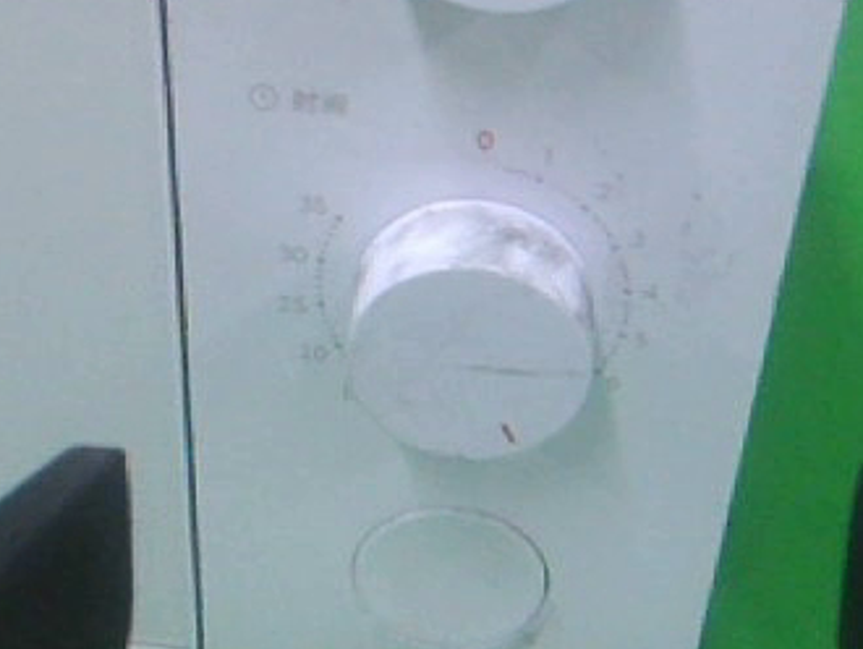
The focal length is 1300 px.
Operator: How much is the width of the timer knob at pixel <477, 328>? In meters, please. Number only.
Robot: 0.035
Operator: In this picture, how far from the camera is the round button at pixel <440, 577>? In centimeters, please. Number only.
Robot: 23.8
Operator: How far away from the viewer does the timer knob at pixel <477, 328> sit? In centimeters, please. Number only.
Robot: 18.8
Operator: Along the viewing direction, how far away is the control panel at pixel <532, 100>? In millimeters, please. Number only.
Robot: 186
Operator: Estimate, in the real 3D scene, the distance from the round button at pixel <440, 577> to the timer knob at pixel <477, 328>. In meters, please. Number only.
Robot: 0.071
